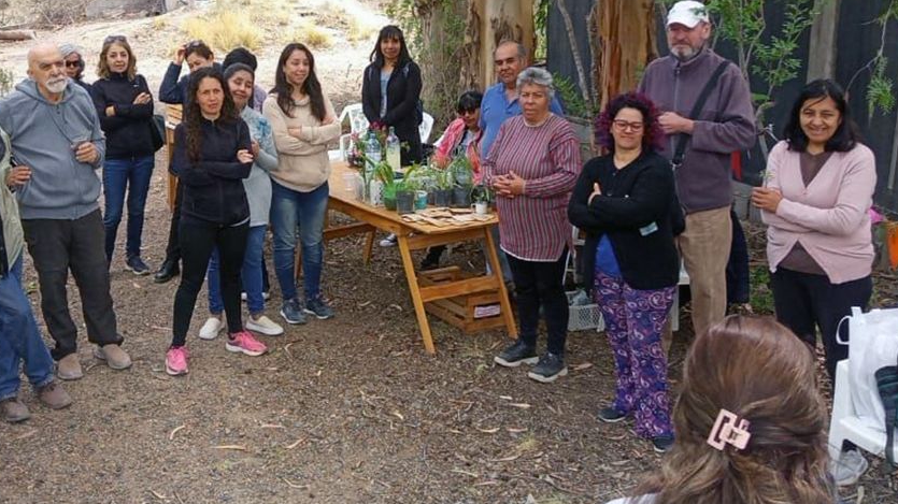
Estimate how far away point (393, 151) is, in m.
6.355
